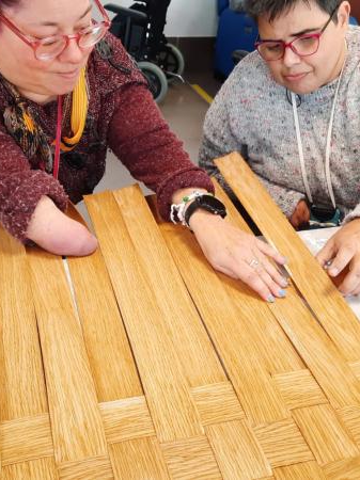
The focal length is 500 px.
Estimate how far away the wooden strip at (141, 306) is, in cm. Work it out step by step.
Edge pixels: (106, 191), (182, 439)
True size ≈ 41.0 cm
Size in pixels = √((182 - 106)² + (439 - 191)²) = 259 px
Distance from the camera = focal length · true size / size in pixels = 500 · 41.0 / 259 = 79.2 cm
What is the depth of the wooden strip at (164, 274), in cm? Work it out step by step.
Edge pixels: (119, 189), (209, 383)
True size ≈ 37.2 cm
Size in pixels = √((209 - 119)² + (383 - 189)²) = 214 px
Distance from the camera = focal length · true size / size in pixels = 500 · 37.2 / 214 = 86.9 cm
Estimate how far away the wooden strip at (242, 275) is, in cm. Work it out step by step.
Edge pixels: (197, 218), (293, 364)
True size ≈ 30.5 cm
Size in pixels = √((293 - 197)² + (364 - 218)²) = 175 px
Distance from the camera = focal length · true size / size in pixels = 500 · 30.5 / 175 = 87.1 cm
